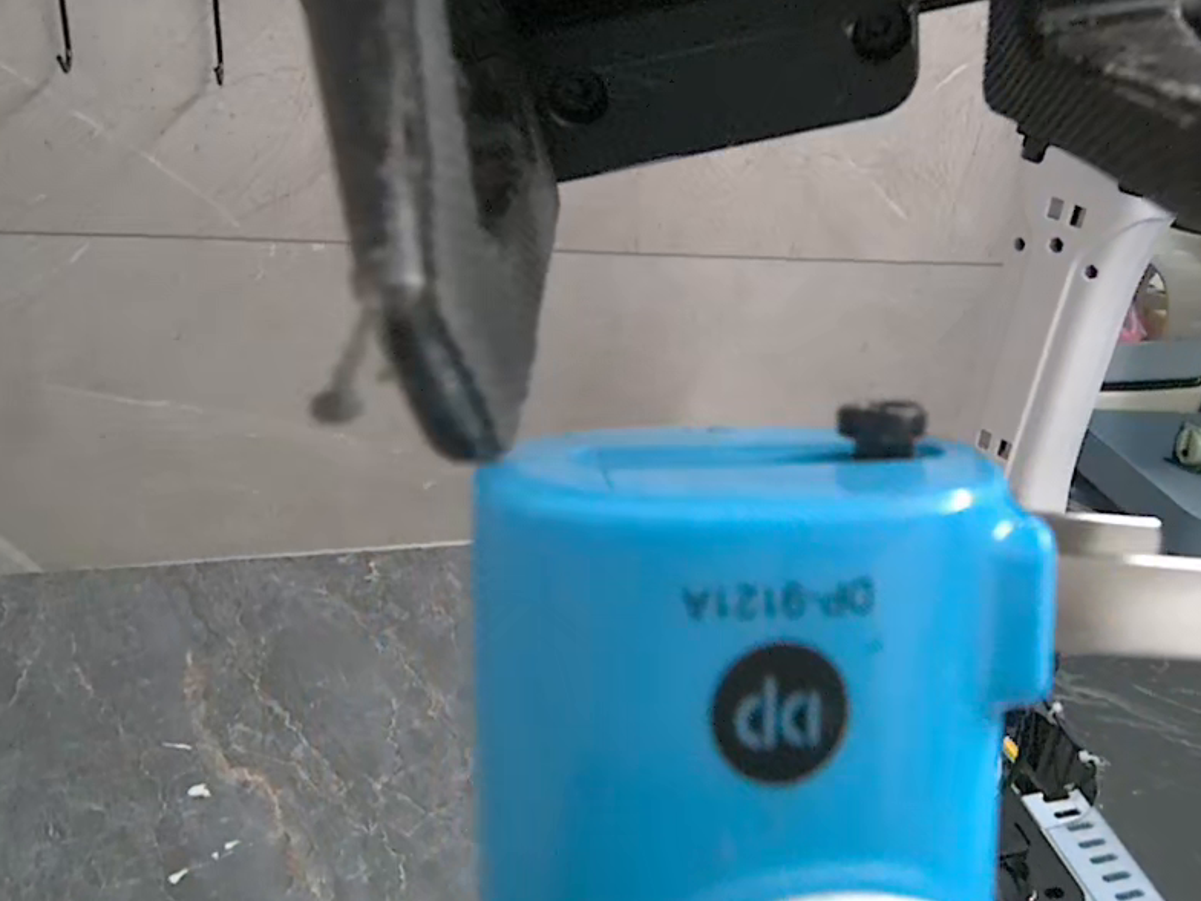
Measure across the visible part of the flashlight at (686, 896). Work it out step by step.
Physical size ≈ 3.3 cm
Opposite edges: (480, 896), (993, 896)
Size in pixels = 993 − 480 = 513 px
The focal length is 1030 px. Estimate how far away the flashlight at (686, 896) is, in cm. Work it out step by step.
Distance = focal length × physical size ÷ size in pixels = 1030 × 3.3 ÷ 513 = 6.6 cm
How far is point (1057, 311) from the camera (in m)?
0.46
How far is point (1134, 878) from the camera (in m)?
0.55
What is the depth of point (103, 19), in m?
0.57
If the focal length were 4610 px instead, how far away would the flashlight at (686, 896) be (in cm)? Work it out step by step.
Distance = focal length × physical size ÷ size in pixels = 4610 × 3.3 ÷ 513 = 29.7 cm
